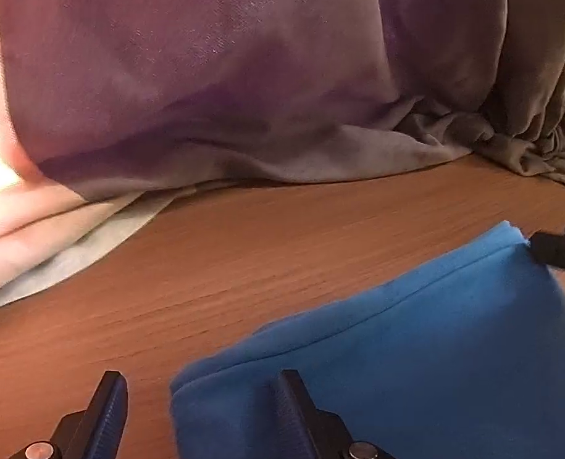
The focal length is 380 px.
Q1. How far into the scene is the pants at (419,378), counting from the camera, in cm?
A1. approximately 13.7 cm

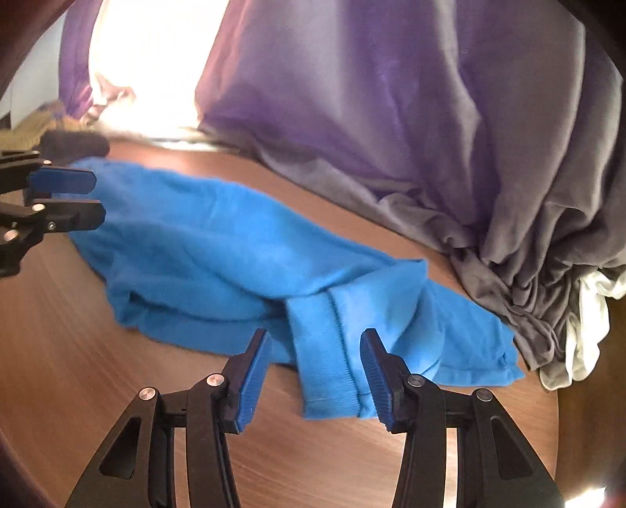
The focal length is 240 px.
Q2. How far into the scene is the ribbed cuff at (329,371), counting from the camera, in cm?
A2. approximately 15.5 cm

